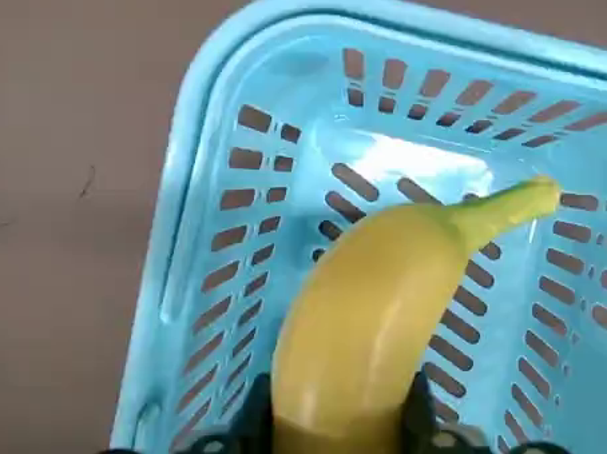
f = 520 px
(1) gripper pushed 1 centimetre where it points... still short of the blue basket seen at (453, 18)?
Solution: Yes
(2) sideways move needed to align with the blue basket seen at (453, 18)?
Solution: 3.4 centimetres right
(3) What lateral correction lines the TCP up with the yellow banana seen at (369, 314)?
Solution: 0.8 centimetres right
(4) Is moving up or moving down in the wrist cam view what aims the gripper at the yellow banana seen at (369, 314)?
Solution: Up
